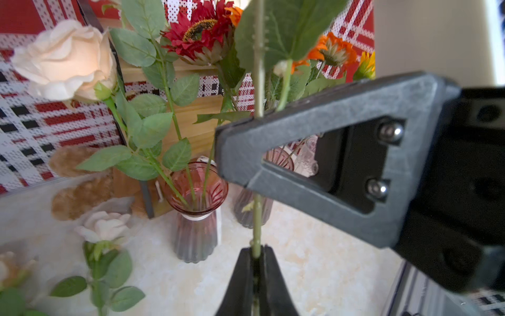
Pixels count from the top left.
Operator: If a laser dot intended for the plain ribbed vase at (195, 233) fell on the plush toy at (74, 201), would the dot be off to the right or left of where it should be? Format: JSON
Robot: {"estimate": "left"}
Operator: Suppose the frame were flipped horizontally; would the plush toy at (74, 201) then be leftward of the green stem at (255, 247)? Format: JSON
Robot: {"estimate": "no"}
Operator: Assuming they are the same real size, which would fill less of this camera's frame, the green stem at (255, 247) or the plush toy at (74, 201)? Format: JSON
Robot: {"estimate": "the plush toy"}
